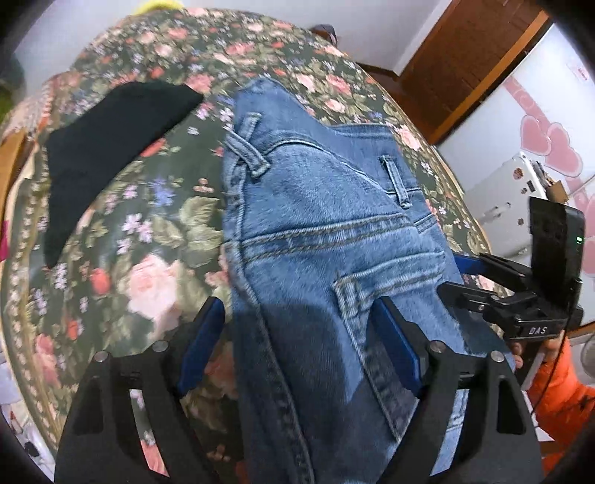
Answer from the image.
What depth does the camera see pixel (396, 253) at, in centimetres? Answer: 11.8 cm
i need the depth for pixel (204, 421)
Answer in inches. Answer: 3.4 in
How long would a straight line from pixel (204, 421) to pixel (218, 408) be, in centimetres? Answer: 1.3 cm
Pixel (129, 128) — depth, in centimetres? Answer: 19.3 cm
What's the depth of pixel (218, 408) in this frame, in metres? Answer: 0.096 m
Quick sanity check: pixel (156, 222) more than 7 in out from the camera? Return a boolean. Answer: False
